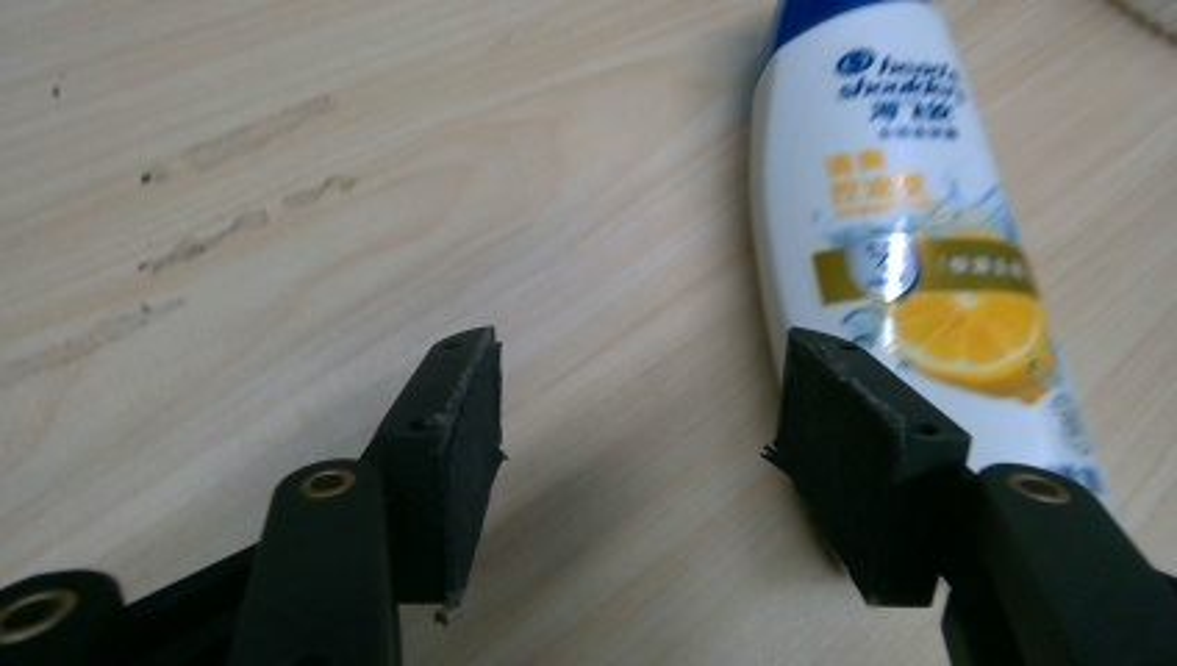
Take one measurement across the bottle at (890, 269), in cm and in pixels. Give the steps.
Actual span ≈ 5.8 cm
Edge pixels: (768, 312), (1014, 226)
Span in pixels = √((1014 − 768)² + (312 − 226)²) = 261 px
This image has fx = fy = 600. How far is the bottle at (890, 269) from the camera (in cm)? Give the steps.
Depth = focal length × actual span / span in pixels = 600 × 5.8 / 261 = 13.3 cm
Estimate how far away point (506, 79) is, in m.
0.176
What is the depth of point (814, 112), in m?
0.146
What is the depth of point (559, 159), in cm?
16.7
